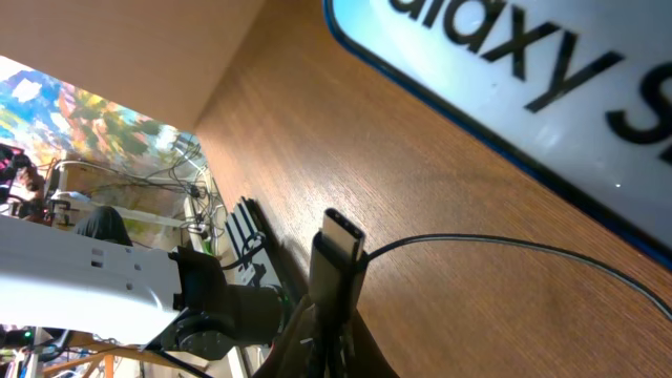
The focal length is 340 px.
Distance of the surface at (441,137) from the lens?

33.9 centimeters

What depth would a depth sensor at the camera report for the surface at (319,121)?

48.0 centimeters

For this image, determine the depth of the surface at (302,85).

53.2 centimeters

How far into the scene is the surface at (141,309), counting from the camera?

25.7 centimeters

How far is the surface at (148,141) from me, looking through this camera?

230.7 centimeters

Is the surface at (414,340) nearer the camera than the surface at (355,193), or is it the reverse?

The surface at (414,340)

